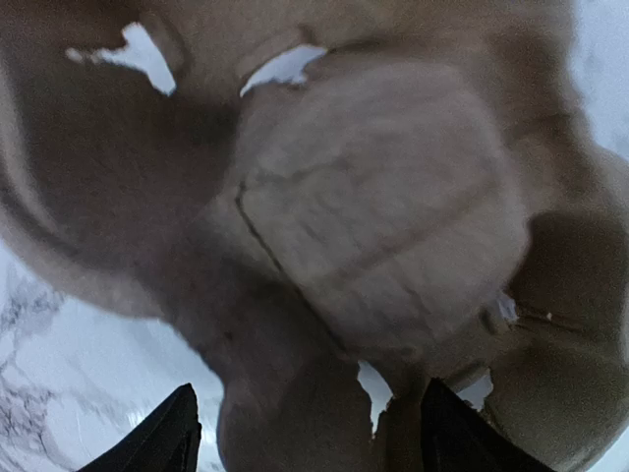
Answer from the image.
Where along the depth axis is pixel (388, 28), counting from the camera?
That's 11.0 centimetres.
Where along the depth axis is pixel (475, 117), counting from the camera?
That's 10.9 centimetres.
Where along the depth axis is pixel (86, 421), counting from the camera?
That's 11.8 centimetres.
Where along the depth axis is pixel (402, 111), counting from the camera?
That's 10.9 centimetres.
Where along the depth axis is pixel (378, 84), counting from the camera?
That's 10.8 centimetres.
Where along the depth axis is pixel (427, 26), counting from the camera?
That's 10.8 centimetres.
